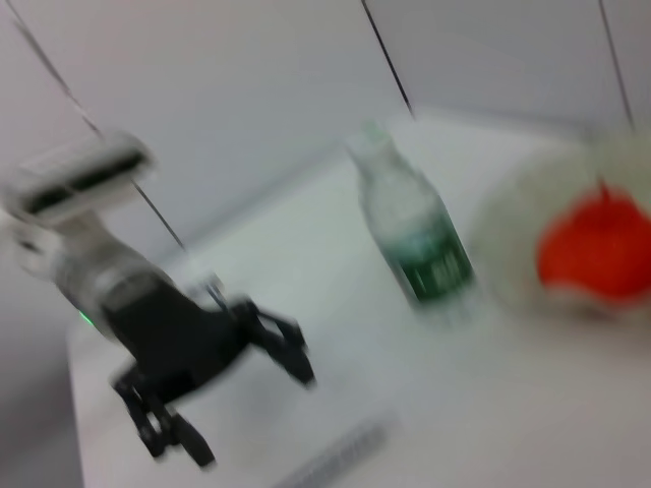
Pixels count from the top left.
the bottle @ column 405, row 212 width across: 2.2 inches
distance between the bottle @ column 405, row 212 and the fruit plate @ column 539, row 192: 5.6 inches
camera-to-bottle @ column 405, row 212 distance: 17.5 inches
